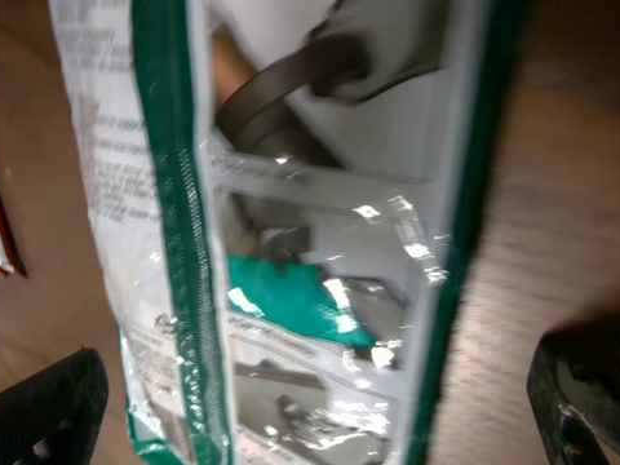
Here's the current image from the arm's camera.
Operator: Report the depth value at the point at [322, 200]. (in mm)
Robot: Around 95 millimeters
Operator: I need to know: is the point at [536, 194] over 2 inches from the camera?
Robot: Yes
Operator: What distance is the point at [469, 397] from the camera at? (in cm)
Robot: Around 10.9 centimeters
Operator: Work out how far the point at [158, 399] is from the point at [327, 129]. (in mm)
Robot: Around 135 millimeters
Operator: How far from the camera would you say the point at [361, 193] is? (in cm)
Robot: Around 8.9 centimeters
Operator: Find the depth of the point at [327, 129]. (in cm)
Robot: Around 8.9 centimeters
